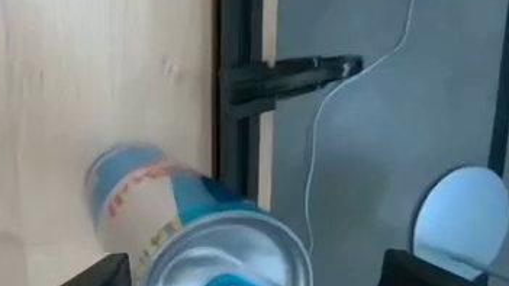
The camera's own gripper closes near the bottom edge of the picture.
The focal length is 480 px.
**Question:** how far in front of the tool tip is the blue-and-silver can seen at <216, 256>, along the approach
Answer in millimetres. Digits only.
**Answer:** 26

